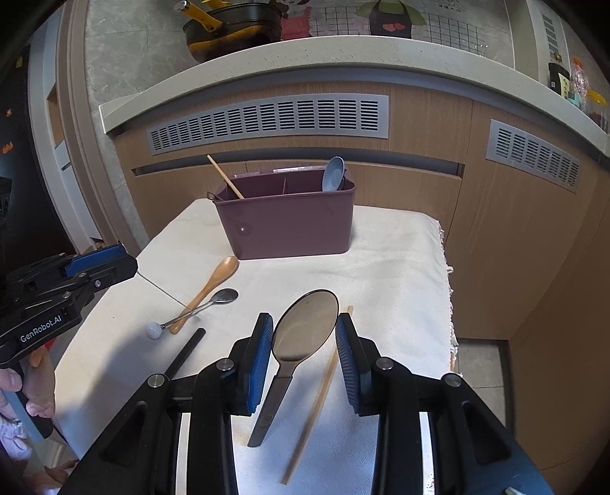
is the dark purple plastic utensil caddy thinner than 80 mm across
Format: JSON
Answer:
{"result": false}
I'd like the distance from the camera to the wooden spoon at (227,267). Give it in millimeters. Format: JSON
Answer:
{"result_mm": 330}
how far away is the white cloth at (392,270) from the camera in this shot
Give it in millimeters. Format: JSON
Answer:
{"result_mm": 302}
